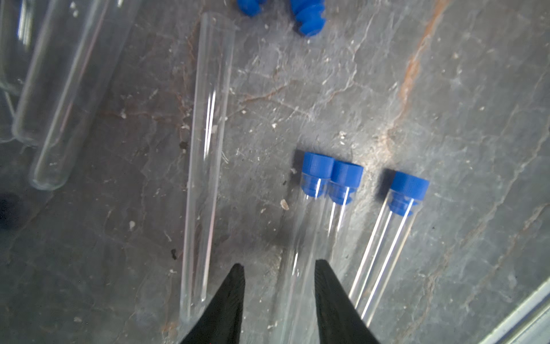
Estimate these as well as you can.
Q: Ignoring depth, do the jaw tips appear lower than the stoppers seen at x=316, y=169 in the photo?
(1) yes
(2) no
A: (1) yes
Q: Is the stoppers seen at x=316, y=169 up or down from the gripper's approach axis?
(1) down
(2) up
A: (2) up
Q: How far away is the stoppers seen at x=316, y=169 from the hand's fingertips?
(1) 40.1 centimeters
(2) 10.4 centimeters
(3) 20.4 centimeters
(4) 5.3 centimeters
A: (4) 5.3 centimeters
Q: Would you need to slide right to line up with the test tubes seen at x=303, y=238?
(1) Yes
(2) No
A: (1) Yes
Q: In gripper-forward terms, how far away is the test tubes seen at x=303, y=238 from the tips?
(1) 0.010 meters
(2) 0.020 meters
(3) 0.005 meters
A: (2) 0.020 meters
